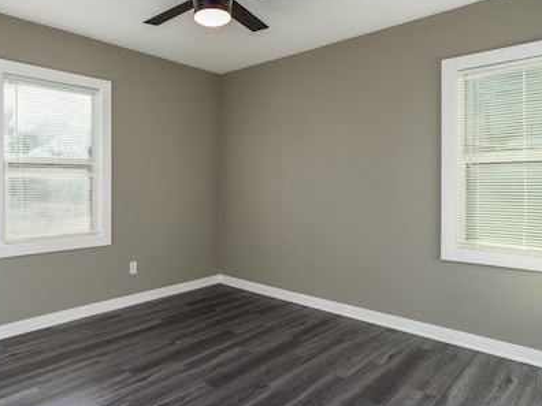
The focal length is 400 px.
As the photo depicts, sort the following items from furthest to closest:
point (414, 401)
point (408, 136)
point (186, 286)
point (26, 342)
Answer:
point (186, 286) → point (408, 136) → point (26, 342) → point (414, 401)

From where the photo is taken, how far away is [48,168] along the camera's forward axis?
3414mm

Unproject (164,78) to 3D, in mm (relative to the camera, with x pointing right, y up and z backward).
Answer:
(-1203, 1401, -4300)

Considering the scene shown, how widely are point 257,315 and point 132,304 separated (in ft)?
4.33

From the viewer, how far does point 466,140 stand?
3.36 m

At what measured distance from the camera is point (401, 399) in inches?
100

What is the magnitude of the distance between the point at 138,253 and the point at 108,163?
101 cm

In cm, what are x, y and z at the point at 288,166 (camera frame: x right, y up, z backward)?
(17, 42, -444)

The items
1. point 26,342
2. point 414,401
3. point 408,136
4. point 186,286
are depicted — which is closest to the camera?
point 414,401

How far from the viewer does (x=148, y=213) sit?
4.23 m

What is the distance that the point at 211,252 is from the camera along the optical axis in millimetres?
4975

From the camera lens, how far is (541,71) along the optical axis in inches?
119

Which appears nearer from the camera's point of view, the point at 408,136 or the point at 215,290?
the point at 408,136

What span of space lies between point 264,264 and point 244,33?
2.52 meters

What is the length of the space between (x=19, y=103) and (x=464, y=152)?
373 cm

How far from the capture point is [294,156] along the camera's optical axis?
4.38m

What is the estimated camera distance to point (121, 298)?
13.0ft

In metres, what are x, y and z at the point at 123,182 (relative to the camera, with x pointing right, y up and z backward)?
(-1.54, 0.21, -3.97)

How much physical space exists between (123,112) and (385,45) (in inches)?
102

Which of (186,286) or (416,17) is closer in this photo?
(416,17)

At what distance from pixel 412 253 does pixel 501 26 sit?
74.4 inches

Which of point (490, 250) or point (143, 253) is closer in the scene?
point (490, 250)

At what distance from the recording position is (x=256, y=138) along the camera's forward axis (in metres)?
4.69
